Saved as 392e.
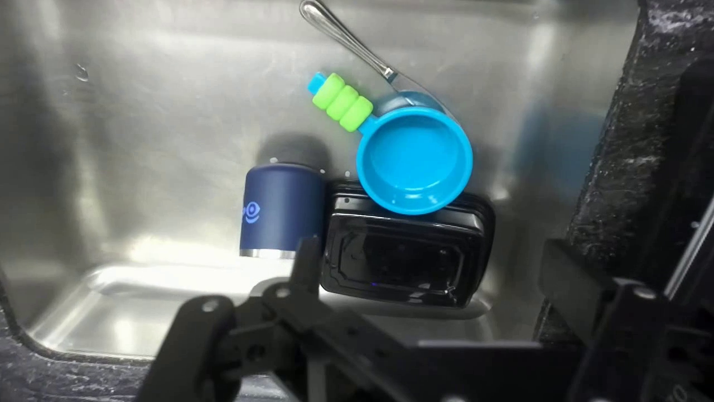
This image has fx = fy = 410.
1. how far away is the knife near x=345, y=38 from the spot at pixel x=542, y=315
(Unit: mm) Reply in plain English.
Looks like 332 millimeters.
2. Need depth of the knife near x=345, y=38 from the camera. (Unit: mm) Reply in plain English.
406 millimeters, roughly.
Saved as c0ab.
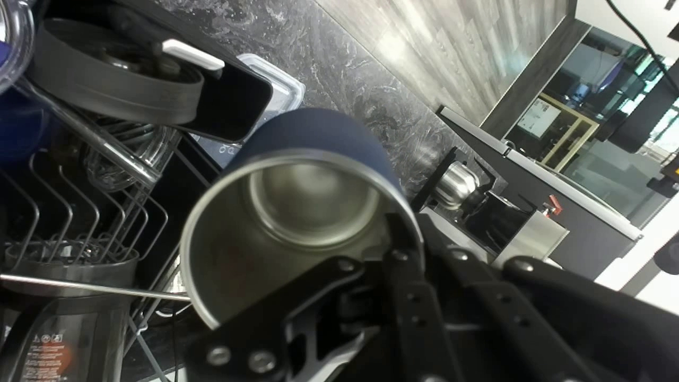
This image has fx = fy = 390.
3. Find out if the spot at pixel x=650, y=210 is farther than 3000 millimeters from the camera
Yes
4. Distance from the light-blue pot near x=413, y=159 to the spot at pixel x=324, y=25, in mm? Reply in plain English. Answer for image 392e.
About 172 millimeters, straight-line.
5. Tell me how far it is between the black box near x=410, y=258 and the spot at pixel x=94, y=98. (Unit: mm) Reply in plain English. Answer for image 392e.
Around 390 millimeters.
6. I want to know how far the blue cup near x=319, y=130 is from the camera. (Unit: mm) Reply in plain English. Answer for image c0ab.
Maybe 152 millimeters.
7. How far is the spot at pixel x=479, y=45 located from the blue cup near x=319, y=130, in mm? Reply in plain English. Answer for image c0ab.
I'd say 3286 millimeters.
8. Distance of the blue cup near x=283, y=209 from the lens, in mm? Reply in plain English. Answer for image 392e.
Roughly 414 millimeters.
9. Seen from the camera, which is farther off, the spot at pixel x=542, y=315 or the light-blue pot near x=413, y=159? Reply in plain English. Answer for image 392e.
Probably the light-blue pot near x=413, y=159.
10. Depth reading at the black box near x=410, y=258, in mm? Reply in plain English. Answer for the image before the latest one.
The black box near x=410, y=258 sits about 463 millimeters away.
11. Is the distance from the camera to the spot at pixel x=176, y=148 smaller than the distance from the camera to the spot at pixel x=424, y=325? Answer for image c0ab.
No
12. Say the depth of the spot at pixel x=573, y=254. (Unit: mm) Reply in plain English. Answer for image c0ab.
About 3054 millimeters from the camera.
